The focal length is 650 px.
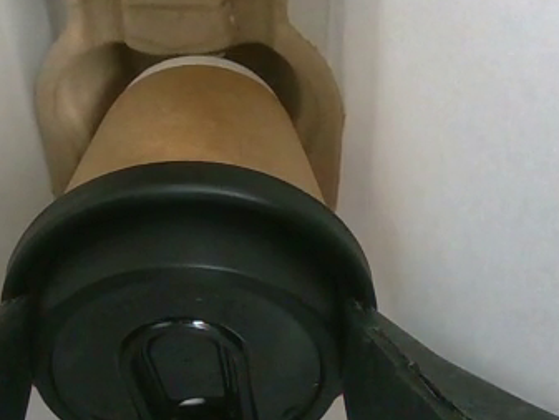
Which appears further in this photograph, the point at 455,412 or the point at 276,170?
the point at 276,170

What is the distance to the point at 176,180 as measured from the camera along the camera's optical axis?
0.427 ft

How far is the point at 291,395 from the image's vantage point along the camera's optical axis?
5.90 inches

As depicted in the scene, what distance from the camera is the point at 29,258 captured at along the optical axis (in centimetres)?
13.5

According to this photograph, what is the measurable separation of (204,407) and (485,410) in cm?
8.4

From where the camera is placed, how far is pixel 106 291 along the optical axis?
4.97 inches

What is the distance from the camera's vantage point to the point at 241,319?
0.439 feet

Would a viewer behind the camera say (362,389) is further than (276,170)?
No

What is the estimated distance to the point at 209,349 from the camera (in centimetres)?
14.0

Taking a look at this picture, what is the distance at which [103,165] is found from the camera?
15.7cm

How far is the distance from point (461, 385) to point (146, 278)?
61 mm

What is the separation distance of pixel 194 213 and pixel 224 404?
0.165ft

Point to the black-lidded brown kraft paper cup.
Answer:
(188, 156)

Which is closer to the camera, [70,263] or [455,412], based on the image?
[455,412]

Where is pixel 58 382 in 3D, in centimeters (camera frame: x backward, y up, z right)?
(-14.2, -3.9, -5.0)

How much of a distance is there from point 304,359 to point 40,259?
61 millimetres

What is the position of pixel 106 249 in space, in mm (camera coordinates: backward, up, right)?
(-128, -8, -35)

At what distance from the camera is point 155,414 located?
150 mm
